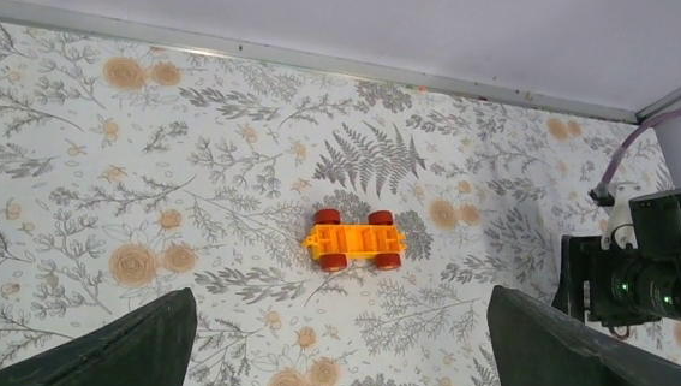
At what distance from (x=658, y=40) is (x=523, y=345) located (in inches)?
30.95

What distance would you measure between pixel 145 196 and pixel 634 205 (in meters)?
0.46

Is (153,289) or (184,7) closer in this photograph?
(153,289)

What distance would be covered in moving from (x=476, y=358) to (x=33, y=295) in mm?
445

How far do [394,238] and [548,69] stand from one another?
397 millimetres

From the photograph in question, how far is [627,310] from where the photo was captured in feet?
1.73

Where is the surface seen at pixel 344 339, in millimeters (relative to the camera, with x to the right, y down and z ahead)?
(4, 149, 514)

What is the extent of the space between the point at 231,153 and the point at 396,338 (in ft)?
0.86

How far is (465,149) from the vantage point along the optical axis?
69.7 cm

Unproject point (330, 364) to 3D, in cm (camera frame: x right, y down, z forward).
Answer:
(-1.0, 17.0, 49.8)

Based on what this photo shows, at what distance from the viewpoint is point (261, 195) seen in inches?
21.42

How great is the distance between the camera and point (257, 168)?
555 mm

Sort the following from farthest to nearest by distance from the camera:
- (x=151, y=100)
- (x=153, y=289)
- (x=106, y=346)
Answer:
(x=151, y=100) → (x=153, y=289) → (x=106, y=346)

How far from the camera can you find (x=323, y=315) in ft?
1.69

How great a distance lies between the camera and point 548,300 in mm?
649

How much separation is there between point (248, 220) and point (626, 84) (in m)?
0.67

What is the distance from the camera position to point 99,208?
472 mm

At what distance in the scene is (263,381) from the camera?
465 mm

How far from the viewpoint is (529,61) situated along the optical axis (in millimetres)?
745

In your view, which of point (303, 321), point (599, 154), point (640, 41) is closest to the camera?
point (303, 321)

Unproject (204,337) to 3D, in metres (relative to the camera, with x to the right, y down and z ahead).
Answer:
(-0.123, 0.131, 0.461)

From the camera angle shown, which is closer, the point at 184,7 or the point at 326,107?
the point at 184,7

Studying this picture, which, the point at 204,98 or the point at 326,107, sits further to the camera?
the point at 326,107
